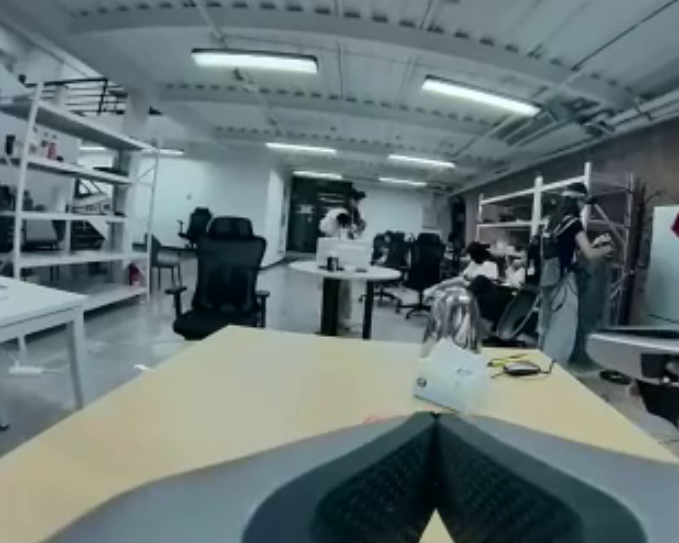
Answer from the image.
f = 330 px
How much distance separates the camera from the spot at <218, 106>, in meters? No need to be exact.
4.44 meters

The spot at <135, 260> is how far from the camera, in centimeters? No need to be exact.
391 centimeters

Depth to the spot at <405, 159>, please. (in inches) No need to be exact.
188 inches

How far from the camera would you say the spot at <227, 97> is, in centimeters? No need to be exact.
407 centimeters

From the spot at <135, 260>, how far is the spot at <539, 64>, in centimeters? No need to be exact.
479 centimeters

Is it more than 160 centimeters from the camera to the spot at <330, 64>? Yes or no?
yes

